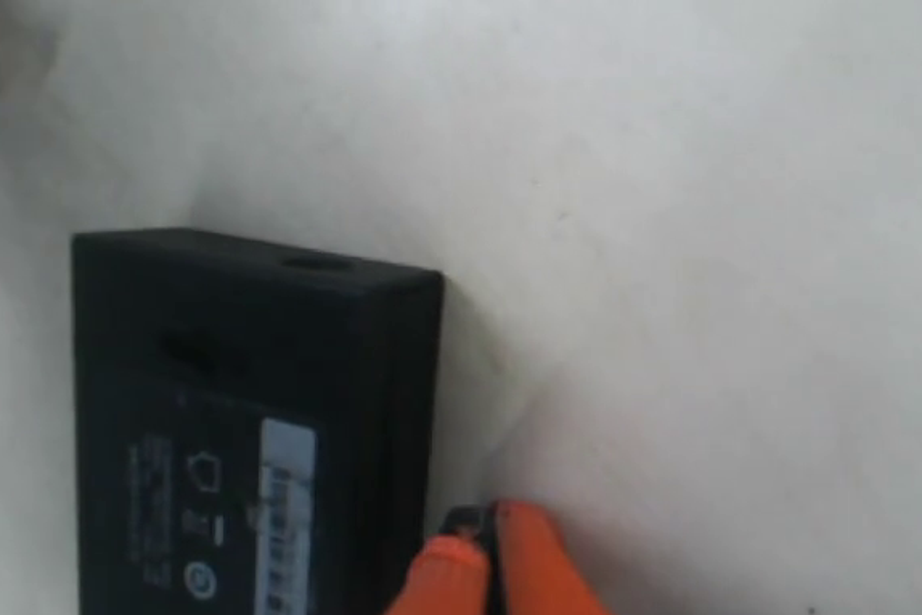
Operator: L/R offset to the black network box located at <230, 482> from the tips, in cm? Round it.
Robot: left 4 centimetres
